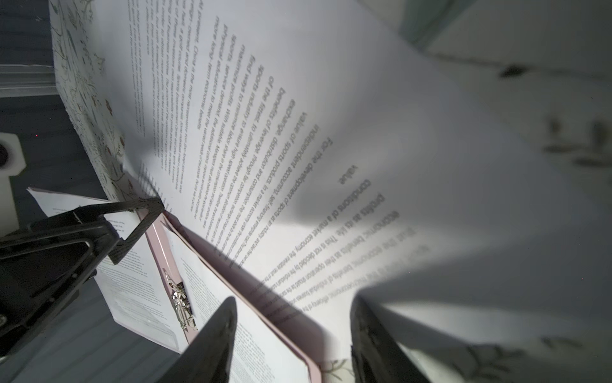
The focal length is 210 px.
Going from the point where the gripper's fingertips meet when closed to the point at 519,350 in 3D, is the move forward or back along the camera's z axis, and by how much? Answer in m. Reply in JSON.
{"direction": "back", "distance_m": 0.035}

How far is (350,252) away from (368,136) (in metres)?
0.045

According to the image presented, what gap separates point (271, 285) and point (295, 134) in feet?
0.317

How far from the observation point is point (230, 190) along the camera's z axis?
0.435 ft

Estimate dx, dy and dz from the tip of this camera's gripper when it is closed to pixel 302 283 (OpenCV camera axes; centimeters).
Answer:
(0.4, -0.1, 2.2)

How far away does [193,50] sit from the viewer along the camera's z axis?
110 millimetres

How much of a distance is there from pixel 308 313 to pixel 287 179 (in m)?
0.076

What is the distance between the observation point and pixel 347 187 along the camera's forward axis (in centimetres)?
7.8

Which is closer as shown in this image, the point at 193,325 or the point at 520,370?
the point at 520,370

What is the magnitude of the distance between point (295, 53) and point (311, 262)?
3.30 inches

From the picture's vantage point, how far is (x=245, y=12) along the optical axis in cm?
8.1

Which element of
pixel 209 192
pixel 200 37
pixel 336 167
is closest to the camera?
pixel 336 167

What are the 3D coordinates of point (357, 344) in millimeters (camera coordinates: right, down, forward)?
(26, 62, 90)

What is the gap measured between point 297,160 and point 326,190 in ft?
0.055

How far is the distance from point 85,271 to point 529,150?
8.49 inches

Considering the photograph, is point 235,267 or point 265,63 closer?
point 265,63

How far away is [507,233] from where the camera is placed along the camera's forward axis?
52 millimetres

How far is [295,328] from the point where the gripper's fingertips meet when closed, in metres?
0.056

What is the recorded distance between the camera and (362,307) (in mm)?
87

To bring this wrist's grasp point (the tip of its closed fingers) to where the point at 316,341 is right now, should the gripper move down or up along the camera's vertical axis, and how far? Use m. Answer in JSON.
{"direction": "down", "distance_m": 0.035}

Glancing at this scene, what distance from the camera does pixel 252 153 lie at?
0.351 feet

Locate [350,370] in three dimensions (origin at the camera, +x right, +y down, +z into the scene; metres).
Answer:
(0.029, 0.091, 0.114)

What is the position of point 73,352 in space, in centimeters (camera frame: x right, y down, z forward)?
(-55.4, 38.8, 53.4)

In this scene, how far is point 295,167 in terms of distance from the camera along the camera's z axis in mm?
91

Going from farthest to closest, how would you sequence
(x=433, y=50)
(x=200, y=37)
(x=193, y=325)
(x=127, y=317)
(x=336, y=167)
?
(x=127, y=317) → (x=193, y=325) → (x=200, y=37) → (x=336, y=167) → (x=433, y=50)

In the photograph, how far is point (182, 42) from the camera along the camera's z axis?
0.372ft

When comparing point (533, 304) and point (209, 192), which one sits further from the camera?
point (209, 192)
